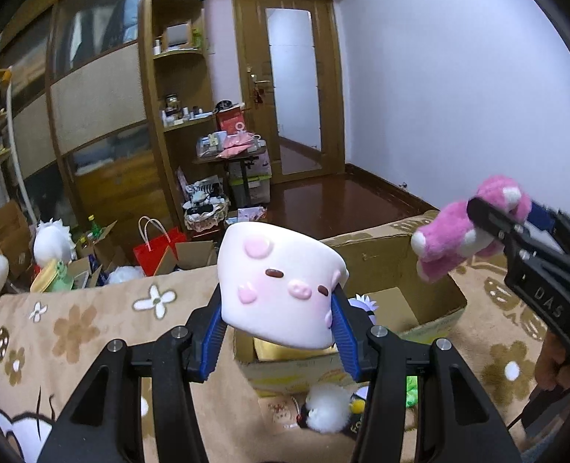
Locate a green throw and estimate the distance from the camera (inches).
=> I can't see the green throw here.
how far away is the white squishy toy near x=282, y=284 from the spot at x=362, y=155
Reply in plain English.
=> roughly 82.2 inches
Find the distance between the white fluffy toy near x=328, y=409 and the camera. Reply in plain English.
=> The white fluffy toy near x=328, y=409 sits about 6.6 inches away.
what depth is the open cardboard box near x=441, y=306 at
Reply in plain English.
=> 8.9 inches, roughly.
